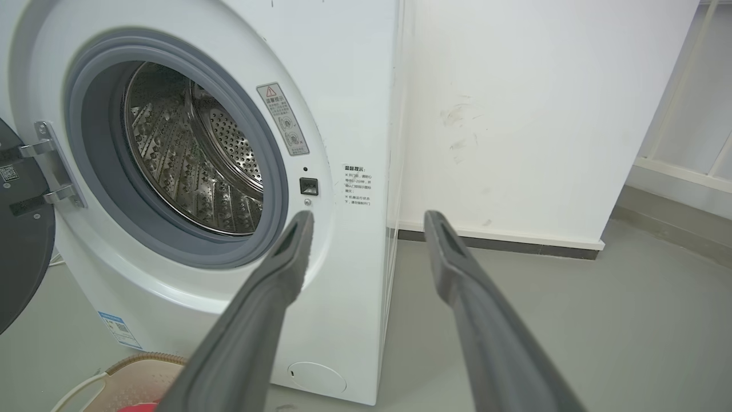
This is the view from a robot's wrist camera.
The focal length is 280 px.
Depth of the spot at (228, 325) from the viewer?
about 65 mm
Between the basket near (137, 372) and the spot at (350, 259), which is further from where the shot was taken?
the basket near (137, 372)
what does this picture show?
a white front-loading washing machine with its door open, seen from between two gray gripper fingers, with part of a basket on the floor beside it.
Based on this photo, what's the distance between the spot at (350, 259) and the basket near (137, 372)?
about 474 mm
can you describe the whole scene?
a white front-load washer stands on a gray floor with its round door swung open to the left, showing the empty-looking metal drum. a light-colored basket with something red in it sits at the bottom left, and a scuffed white panel is to the right of the washer. two blurry gray gripper fingers reach up from the bottom of the view.
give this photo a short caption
open washing machine seen from a gripper
